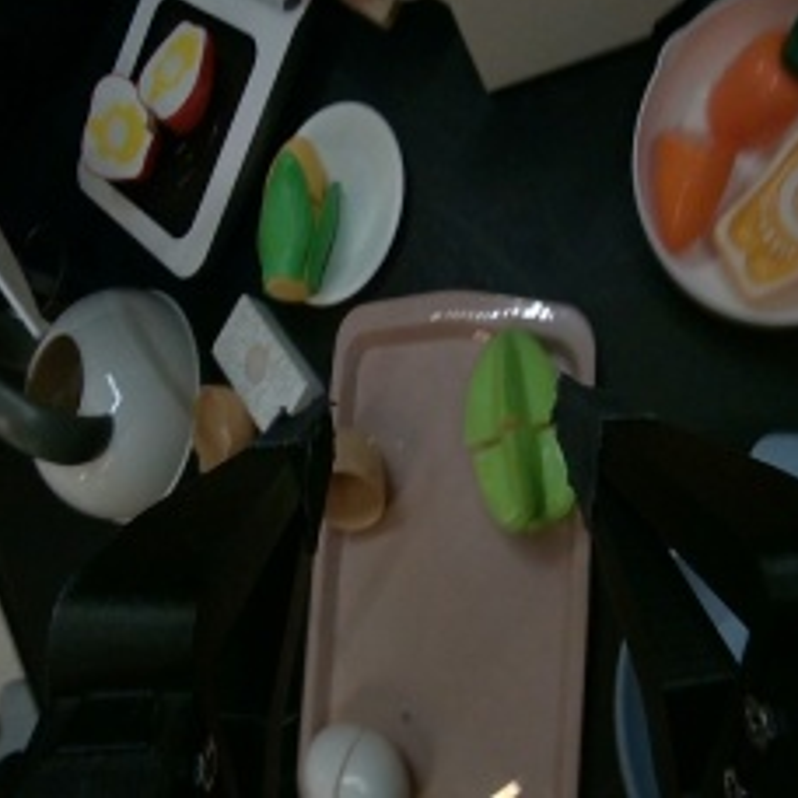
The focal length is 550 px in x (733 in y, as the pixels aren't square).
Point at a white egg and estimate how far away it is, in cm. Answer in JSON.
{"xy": [355, 761], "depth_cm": 25.2}
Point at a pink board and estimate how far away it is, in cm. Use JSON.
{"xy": [442, 568], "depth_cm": 27.4}
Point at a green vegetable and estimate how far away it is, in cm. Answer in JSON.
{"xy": [519, 432], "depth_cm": 22.9}
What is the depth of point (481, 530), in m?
0.27
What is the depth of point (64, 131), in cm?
46.4
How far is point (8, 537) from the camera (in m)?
0.43
